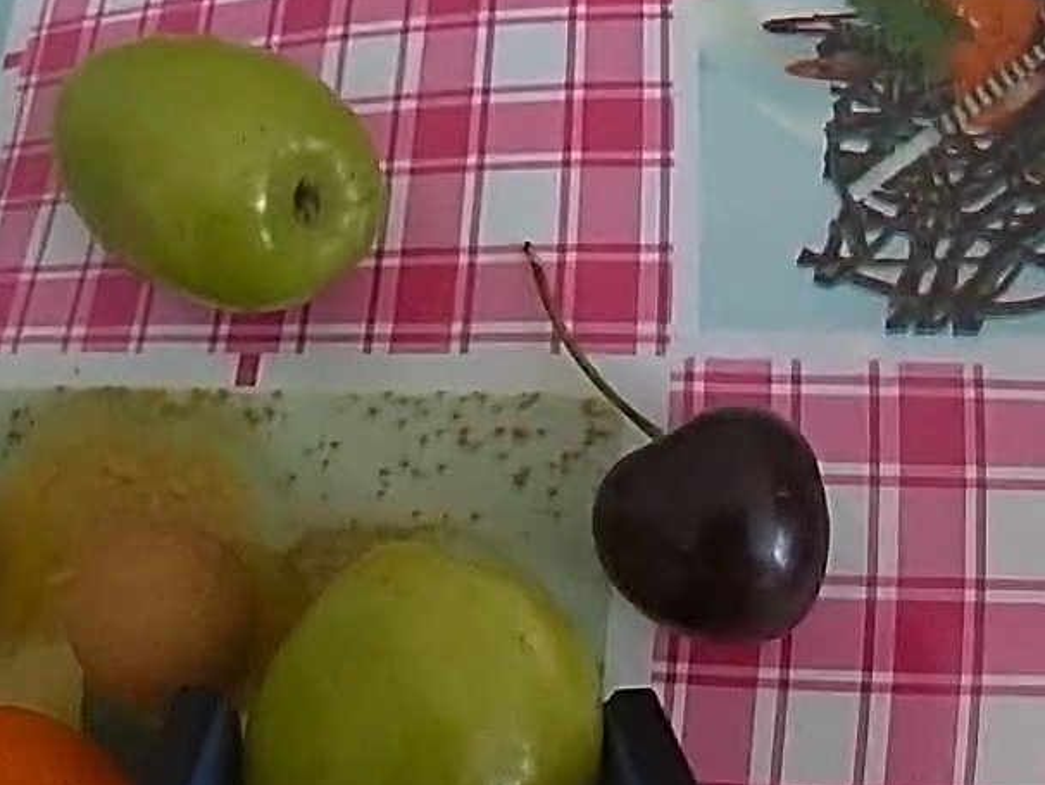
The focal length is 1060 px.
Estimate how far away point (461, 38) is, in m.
0.161
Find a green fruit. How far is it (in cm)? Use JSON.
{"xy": [428, 727], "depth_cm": 10.1}
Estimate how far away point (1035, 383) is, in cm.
12.2
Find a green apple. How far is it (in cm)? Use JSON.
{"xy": [207, 157], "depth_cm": 13.0}
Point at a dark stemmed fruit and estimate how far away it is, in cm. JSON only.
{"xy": [714, 525], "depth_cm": 11.4}
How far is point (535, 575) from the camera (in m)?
0.137
